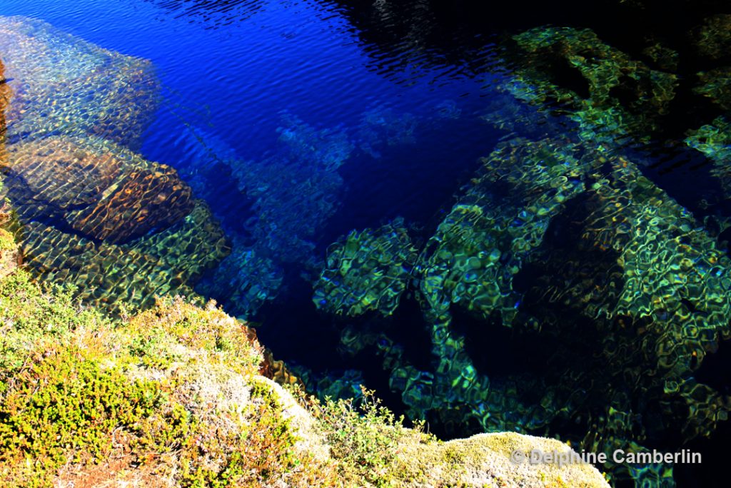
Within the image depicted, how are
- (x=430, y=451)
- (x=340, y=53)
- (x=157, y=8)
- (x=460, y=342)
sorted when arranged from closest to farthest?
(x=430, y=451) → (x=460, y=342) → (x=340, y=53) → (x=157, y=8)

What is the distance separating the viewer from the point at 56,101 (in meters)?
45.1

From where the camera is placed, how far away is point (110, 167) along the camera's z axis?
3297 centimetres

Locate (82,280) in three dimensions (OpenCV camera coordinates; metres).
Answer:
(-14.91, 1.90, 23.81)

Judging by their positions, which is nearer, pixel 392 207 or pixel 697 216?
pixel 697 216

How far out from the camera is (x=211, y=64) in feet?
155

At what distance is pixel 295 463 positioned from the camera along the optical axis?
38.8ft

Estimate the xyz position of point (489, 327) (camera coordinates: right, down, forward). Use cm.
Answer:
(499, 338, 1822)

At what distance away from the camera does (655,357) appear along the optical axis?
1557 centimetres

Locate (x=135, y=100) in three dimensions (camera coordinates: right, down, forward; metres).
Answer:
(-21.89, -13.72, 43.12)

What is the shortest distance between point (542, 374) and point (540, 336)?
5.30 feet

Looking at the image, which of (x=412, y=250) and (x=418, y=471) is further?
(x=412, y=250)

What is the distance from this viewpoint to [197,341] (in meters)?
16.5

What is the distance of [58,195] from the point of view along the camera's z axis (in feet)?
101

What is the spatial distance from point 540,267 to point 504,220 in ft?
11.6

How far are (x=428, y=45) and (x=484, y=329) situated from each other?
32.3 meters

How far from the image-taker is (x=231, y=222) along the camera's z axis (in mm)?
27438

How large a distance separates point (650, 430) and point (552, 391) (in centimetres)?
294

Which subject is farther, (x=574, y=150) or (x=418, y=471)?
(x=574, y=150)

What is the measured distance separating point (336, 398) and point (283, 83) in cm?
3195

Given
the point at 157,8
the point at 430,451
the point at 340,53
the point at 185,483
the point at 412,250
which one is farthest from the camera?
the point at 157,8

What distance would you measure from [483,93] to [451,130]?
17.4 ft

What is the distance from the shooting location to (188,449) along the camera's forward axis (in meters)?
11.4
